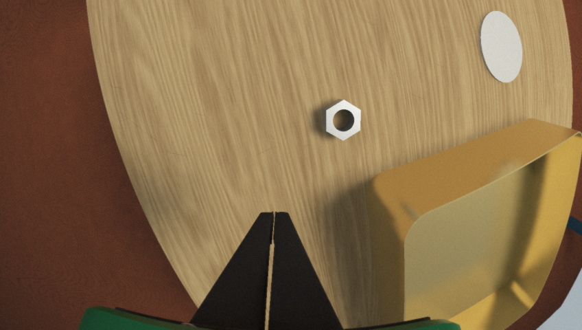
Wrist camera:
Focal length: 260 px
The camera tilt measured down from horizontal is 71°.
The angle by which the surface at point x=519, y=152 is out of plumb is 0°.
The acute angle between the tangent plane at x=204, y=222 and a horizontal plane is 0°.
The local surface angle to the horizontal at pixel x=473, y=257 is 0°.
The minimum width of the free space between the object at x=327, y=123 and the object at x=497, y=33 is 18.5 centimeters.
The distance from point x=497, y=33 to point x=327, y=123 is 25.9 centimeters.
